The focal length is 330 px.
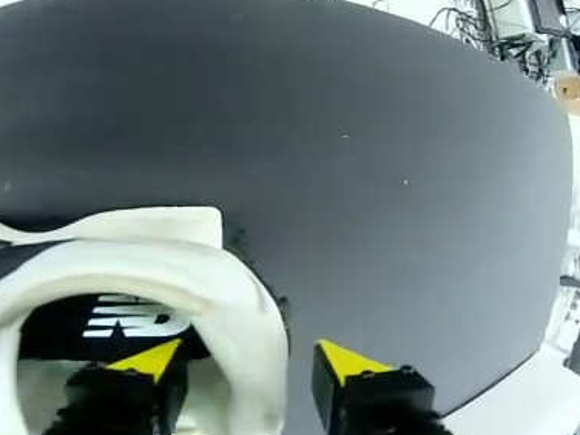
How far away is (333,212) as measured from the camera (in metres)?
0.205

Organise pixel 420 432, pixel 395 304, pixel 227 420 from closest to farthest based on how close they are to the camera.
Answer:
pixel 420 432 → pixel 227 420 → pixel 395 304

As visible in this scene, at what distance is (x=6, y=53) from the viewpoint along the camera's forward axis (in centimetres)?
11.6

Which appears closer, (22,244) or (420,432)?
(420,432)

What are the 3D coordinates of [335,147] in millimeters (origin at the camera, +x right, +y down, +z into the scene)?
(29, -44, 199)

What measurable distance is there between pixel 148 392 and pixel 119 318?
7.2cm

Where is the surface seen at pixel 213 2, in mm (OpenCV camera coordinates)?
(-40, -128, 158)

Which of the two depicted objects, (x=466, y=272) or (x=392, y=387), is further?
(x=466, y=272)

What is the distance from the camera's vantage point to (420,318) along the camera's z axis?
0.252 meters

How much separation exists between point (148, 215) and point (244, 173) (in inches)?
2.27

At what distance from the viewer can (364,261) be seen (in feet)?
0.721

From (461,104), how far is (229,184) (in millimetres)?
207

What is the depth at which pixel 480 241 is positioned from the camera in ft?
0.881

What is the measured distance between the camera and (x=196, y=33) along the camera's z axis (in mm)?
158

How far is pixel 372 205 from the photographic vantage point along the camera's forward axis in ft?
0.705

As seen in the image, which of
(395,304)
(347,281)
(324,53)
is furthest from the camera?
(395,304)

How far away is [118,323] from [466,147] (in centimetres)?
28.0

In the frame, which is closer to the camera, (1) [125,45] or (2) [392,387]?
(2) [392,387]

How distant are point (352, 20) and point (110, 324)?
233 mm

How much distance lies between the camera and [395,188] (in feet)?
0.723

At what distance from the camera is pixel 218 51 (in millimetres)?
164

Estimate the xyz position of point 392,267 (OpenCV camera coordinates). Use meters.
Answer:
(0.076, 0.036, 0.230)
